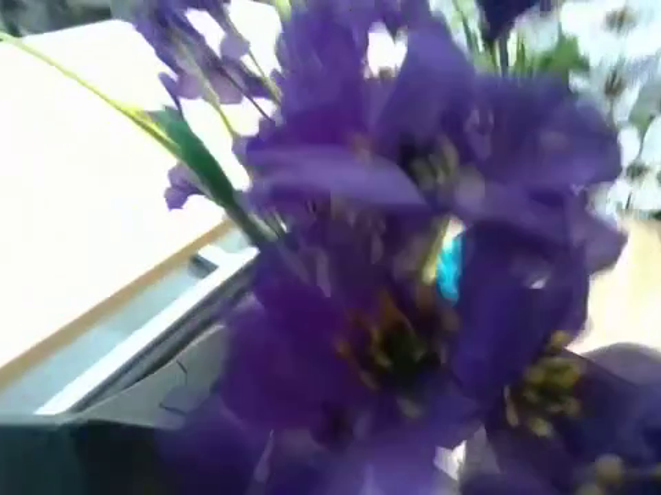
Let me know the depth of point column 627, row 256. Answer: 52.6 centimetres
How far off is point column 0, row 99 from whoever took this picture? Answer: 69.9 centimetres
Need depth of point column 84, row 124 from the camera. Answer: 65.9 centimetres
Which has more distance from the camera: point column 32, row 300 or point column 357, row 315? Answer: Point column 32, row 300
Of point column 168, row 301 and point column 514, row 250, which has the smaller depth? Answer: Point column 514, row 250
